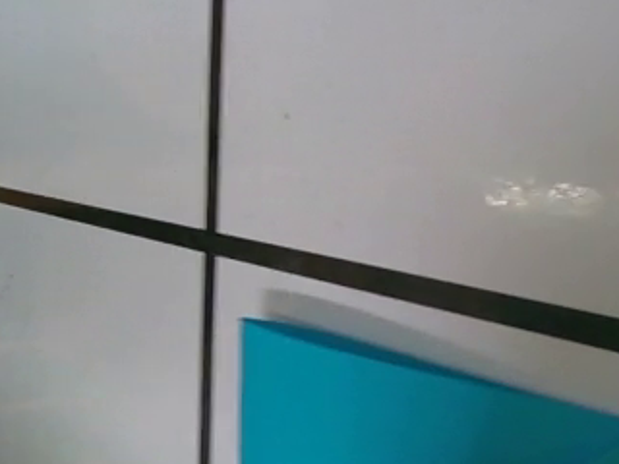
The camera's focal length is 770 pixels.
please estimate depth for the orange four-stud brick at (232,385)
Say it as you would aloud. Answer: not in the image
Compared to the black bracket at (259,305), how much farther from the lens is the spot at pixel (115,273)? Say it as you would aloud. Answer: not found
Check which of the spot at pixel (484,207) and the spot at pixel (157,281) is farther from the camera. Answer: the spot at pixel (157,281)
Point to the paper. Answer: (378,447)
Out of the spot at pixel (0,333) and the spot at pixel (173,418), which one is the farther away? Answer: the spot at pixel (0,333)
